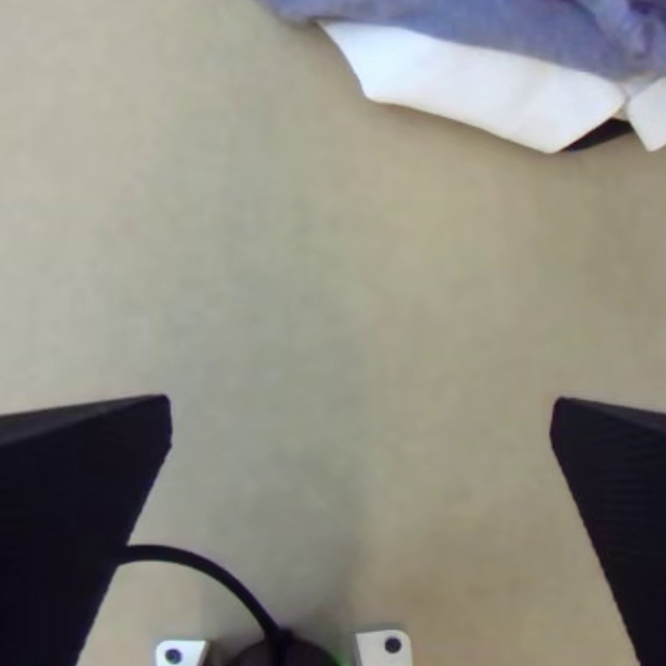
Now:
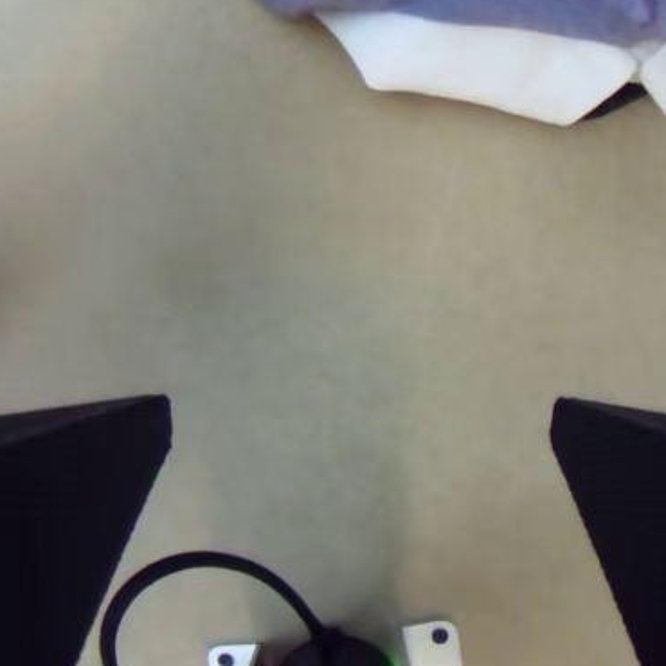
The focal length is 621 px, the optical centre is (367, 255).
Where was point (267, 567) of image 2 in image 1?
[221, 565]
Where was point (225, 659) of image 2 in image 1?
[173, 654]
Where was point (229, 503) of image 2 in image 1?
[190, 494]
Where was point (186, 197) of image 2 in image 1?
[176, 186]
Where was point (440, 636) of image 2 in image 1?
[393, 645]
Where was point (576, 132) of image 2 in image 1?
[560, 161]
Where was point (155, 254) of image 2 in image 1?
[139, 239]
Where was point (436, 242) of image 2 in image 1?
[417, 253]
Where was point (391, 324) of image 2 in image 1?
[366, 329]
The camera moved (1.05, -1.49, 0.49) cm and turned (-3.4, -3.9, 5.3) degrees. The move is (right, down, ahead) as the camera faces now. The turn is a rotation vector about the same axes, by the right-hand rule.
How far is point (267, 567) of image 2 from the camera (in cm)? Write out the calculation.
Same point in image 1: (221, 565)
Lens distortion: too large to triangulate
Depth ≈ 25.2 cm
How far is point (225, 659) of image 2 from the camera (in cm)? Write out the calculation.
Same point in image 1: (173, 654)
Lens distortion: too large to triangulate
Depth ≈ 24.0 cm
